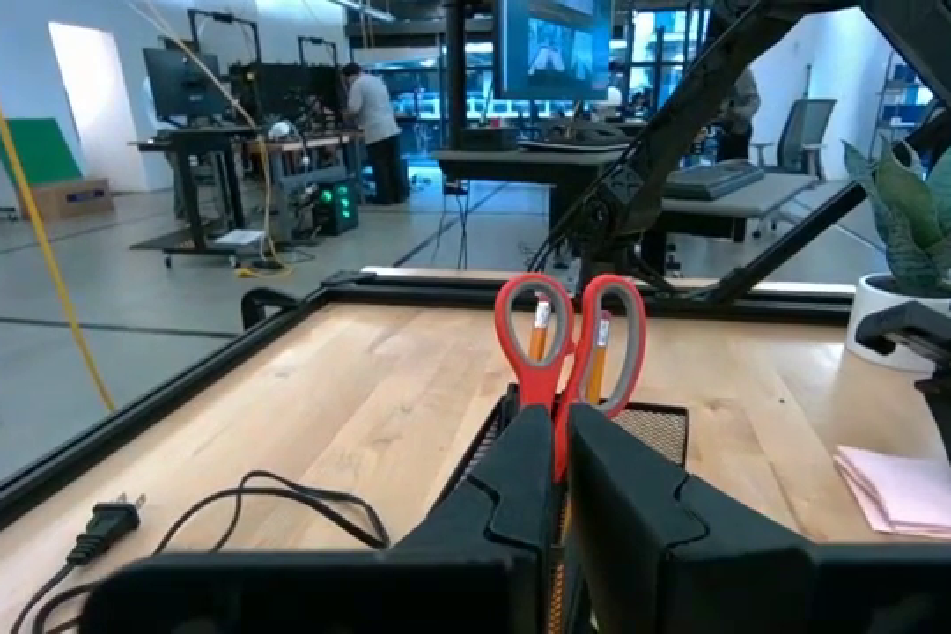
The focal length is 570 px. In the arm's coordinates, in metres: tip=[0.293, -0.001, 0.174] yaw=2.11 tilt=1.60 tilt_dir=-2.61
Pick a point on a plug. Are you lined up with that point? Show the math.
Plug: pixel (113, 522)
Where the gripper would land if it went straight down: below the image
Gap right in the image: about -0.244 m
Gap up in the image: about 0.192 m
Image right, in the arm's axes = (cos(yaw), sin(yaw)) = (cos(2.11), sin(2.11)) = (-0.513, 0.858)
Image up, in the arm's axes = (-sin(yaw), cos(yaw)) = (-0.858, -0.513)
Move = gap right * image right + gap up * image up = -0.244 * (-0.513, 0.858) + 0.192 * (-0.858, -0.513) = (-0.040, -0.308) m
Target = tip + move = (0.293, -0.001) + (-0.040, -0.308) = (0.253, -0.309) m
Length of the move = sqrt((-0.040)^2 + (-0.308)^2) = 0.311 m
Lined up (within 0.02 m)? 0.311 >= 0.02, so no
